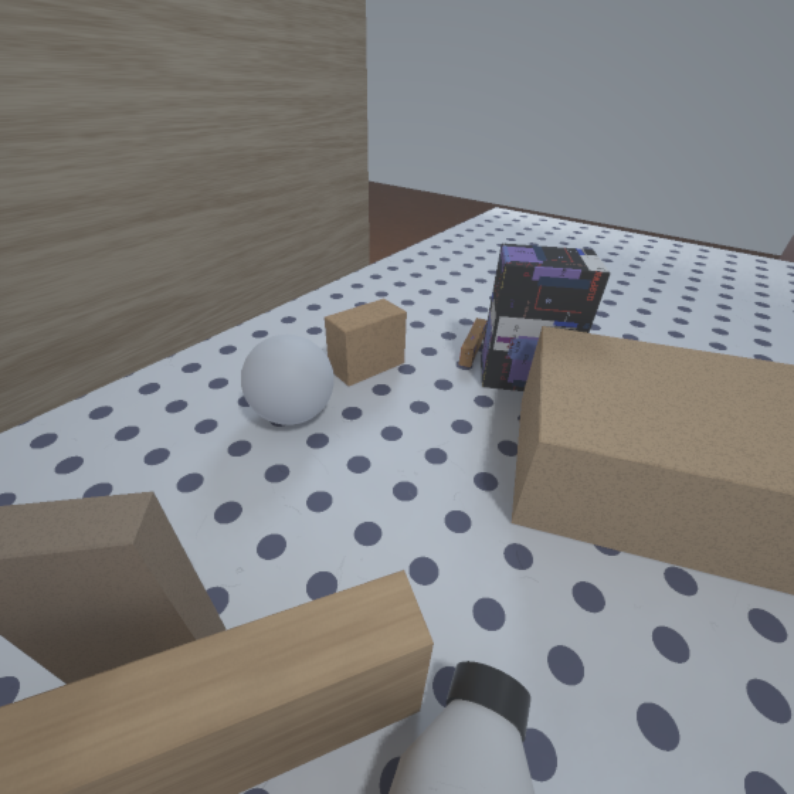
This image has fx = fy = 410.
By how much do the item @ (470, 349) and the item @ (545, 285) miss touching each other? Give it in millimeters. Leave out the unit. 5
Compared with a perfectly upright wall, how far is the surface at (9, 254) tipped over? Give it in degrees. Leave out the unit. 0
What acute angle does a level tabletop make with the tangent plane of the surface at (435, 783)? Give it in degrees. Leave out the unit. 28
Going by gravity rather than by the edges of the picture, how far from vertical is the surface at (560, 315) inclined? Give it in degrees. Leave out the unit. 0
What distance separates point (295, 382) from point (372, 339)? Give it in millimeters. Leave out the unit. 92
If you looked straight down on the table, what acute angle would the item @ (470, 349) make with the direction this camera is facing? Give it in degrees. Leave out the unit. 20
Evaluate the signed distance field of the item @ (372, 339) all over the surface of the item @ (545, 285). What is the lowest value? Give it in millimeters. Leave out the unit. 72
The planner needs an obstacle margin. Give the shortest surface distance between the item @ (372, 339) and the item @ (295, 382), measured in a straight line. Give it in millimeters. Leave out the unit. 21
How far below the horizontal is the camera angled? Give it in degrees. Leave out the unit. 38
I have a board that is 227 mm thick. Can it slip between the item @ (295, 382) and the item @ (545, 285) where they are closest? Nope
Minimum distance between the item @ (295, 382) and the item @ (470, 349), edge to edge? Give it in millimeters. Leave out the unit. 126
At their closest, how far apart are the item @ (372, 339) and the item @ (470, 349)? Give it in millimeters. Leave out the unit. 51
